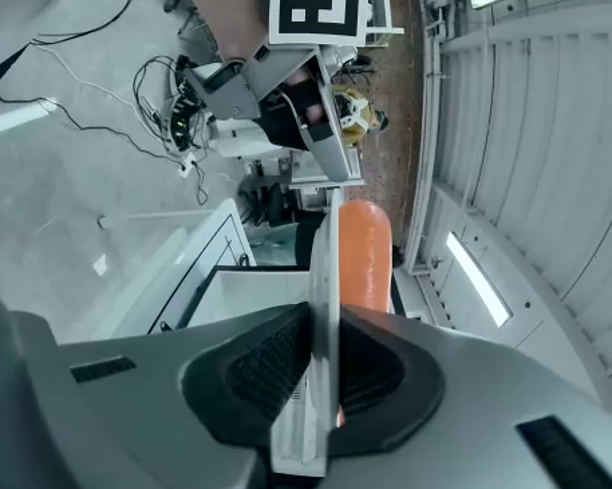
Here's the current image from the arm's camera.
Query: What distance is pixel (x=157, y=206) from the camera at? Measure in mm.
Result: 1189 millimeters.
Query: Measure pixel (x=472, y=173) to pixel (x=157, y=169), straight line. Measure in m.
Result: 2.876 meters.
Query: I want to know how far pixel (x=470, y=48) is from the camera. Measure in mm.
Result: 1172 millimeters.
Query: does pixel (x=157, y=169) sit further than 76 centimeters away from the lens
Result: Yes.
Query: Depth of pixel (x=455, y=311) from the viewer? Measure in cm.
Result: 257.6 centimeters.
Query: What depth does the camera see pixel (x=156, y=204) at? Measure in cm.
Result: 117.3 centimeters.
